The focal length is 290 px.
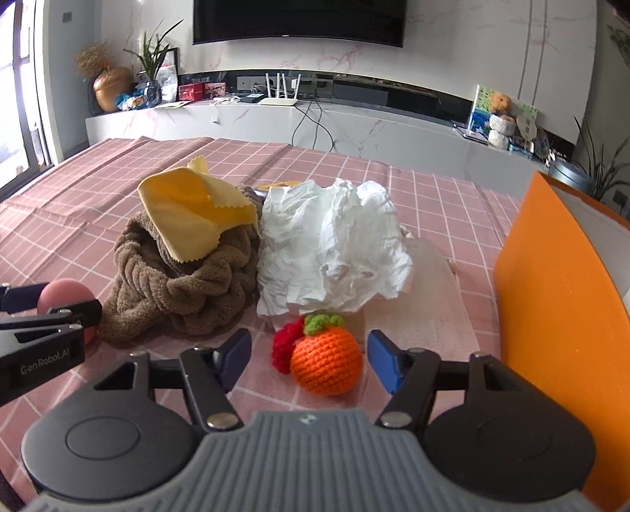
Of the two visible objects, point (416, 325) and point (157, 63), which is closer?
point (416, 325)

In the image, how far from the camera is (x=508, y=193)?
4.106 ft

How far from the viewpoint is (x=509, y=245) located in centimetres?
23.6

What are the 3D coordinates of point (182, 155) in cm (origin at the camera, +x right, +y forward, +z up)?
(-23.2, 47.3, 19.9)

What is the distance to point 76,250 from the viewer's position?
0.257 metres

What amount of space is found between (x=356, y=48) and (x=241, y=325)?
1601 millimetres

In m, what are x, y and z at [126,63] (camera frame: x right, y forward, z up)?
(-1.379, 1.490, 1.512)

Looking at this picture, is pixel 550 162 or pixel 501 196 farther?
pixel 550 162

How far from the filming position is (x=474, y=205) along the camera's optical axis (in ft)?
1.262

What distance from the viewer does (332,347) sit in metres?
0.150

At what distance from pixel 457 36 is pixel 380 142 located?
0.767 m

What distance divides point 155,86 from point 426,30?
65.24 inches

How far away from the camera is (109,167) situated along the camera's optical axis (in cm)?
44.3

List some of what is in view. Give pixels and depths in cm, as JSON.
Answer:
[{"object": "brown braided plush cloth", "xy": [185, 284], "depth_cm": 16.9}, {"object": "pale flat cloth", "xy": [425, 315], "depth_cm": 18.1}, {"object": "yellow cloth", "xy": [193, 213], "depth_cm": 17.6}, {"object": "crocheted orange fruit", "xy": [327, 364], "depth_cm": 14.7}, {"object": "crumpled white cloth", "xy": [335, 244], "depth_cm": 17.2}, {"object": "orange box", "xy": [559, 315], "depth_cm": 12.5}]

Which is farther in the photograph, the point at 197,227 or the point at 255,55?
the point at 255,55

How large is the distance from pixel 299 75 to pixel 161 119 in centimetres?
88.0

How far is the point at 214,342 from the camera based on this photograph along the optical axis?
193 millimetres

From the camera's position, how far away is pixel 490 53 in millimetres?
1020
